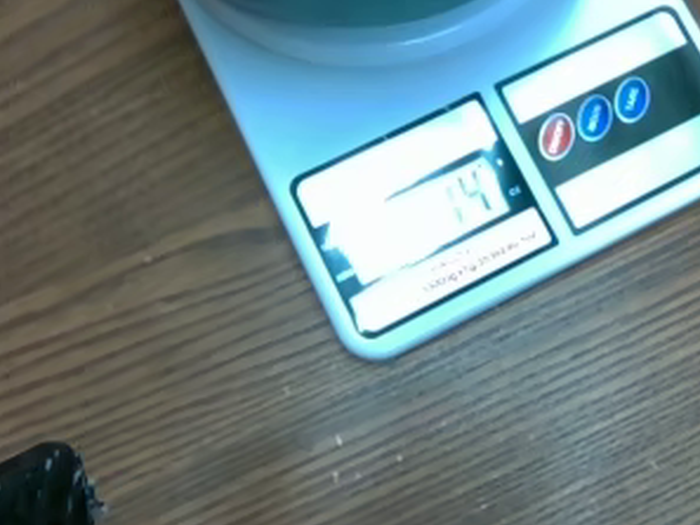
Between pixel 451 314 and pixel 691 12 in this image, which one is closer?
pixel 451 314

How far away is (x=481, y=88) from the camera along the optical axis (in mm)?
242

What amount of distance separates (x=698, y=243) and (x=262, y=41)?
0.518 feet

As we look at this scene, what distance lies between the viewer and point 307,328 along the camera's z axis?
0.837 feet

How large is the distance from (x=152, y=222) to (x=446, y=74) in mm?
111

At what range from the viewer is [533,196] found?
23.7cm

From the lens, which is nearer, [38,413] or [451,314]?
[451,314]

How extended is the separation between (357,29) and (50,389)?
15.0 cm

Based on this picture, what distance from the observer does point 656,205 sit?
234mm

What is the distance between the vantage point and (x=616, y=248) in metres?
0.247

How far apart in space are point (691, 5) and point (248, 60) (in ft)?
0.529

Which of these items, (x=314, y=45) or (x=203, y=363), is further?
(x=203, y=363)

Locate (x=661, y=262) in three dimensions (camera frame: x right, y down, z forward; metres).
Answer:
(0.104, 0.000, 0.244)

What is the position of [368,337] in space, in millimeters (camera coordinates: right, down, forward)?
(7, 23, 235)

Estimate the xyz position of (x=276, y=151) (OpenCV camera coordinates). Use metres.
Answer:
(-0.022, -0.035, 0.248)

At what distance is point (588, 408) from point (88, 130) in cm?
19.6

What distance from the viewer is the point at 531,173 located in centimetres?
23.8

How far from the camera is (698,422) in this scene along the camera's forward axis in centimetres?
23.1

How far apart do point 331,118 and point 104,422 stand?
12.0 cm

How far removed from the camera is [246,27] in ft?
0.798

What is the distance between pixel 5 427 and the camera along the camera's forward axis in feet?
0.858
